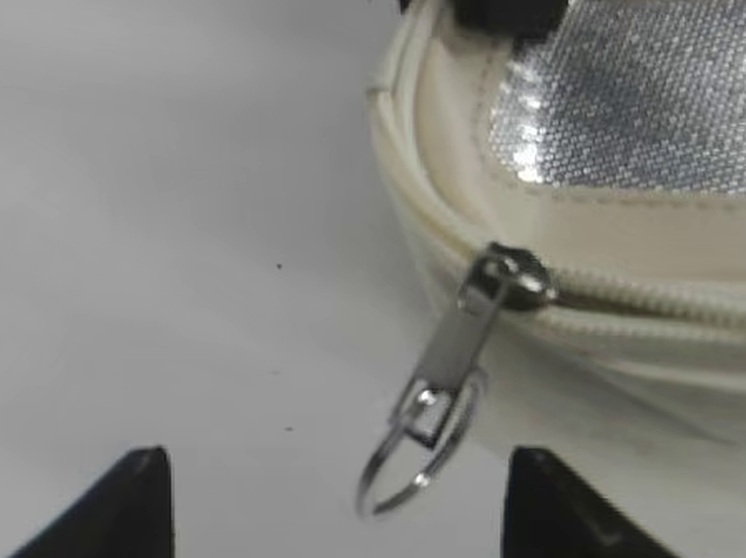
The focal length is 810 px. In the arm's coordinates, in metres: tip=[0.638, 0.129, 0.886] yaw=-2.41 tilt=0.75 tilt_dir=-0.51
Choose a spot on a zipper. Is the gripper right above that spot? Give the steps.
Zipper: at (682, 299)
Going straight down, the gripper lands at: (447, 541)
Error right in the image ≈ 0.048 m
Error up in the image ≈ 0.025 m
Image right, in the arm's axes = (cos(yaw), sin(yaw)) = (cos(-2.41), sin(-2.41)) = (-0.744, -0.668)
Image up, in the arm's axes = (-sin(yaw), cos(yaw)) = (0.668, -0.744)
Move = error right × image right + error up × image up = 0.048 × (-0.744, -0.668) + 0.025 × (0.668, -0.744) = (-0.019, -0.051) m
New position = tip + move = (0.638, 0.129) + (-0.019, -0.051) = (0.619, 0.078) m
Length of the move = √((-0.019)² + (-0.051)²) = 0.054 m
Lined up (within 0.02 m)? 0.054 ≥ 0.02, so no
